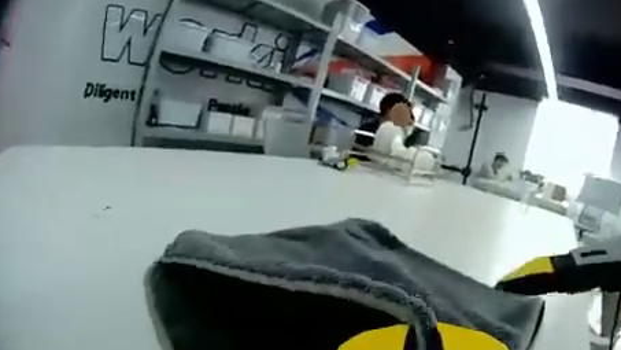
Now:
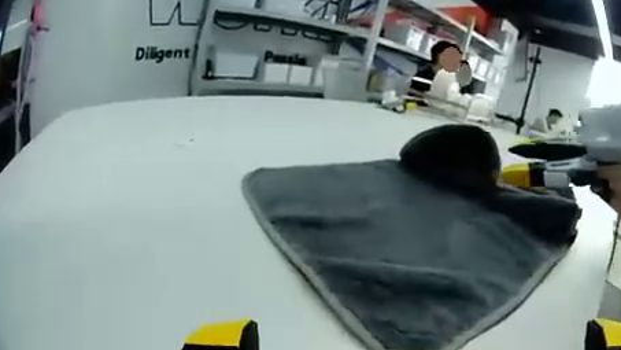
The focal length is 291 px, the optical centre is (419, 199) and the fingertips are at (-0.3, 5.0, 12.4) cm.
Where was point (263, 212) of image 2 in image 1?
[162, 313]
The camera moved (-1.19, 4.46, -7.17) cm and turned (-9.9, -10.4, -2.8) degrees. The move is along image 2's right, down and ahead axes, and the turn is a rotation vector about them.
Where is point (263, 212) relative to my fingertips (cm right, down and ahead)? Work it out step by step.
Same point in image 1: (162, 313)
Lens distortion: too large to triangulate
Estimated depth: about 25.4 cm
Right of the camera: about -15.1 cm
Down from the camera: about 1.2 cm
From the fingertips = (right, down, depth) - fingertips = (-15.1, 1.2, 25.4) - (-0.3, 5.0, 12.4) = (-14.8, -3.8, 13.0) cm
Between the fingers? no
